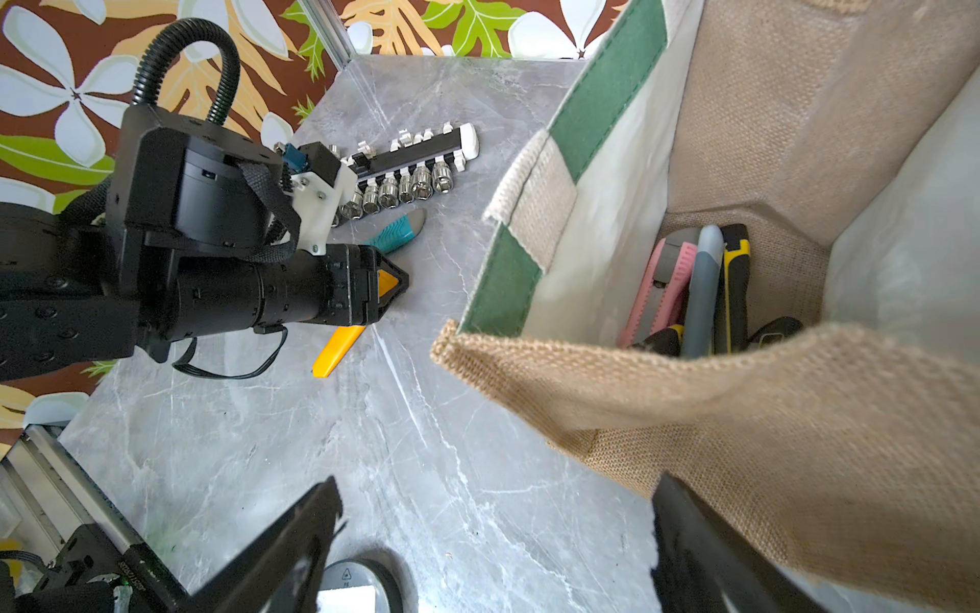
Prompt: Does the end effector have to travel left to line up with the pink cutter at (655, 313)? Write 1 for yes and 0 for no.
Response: 0

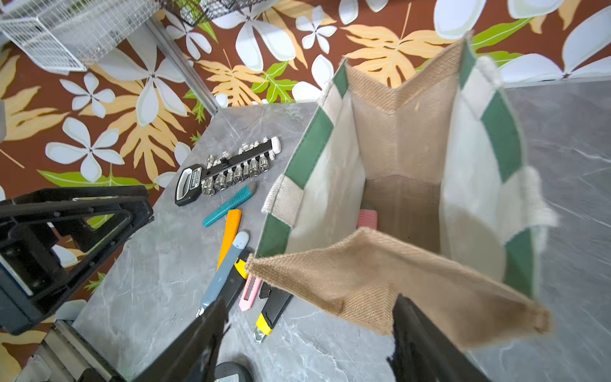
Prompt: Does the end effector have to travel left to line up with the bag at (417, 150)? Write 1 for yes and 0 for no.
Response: 0

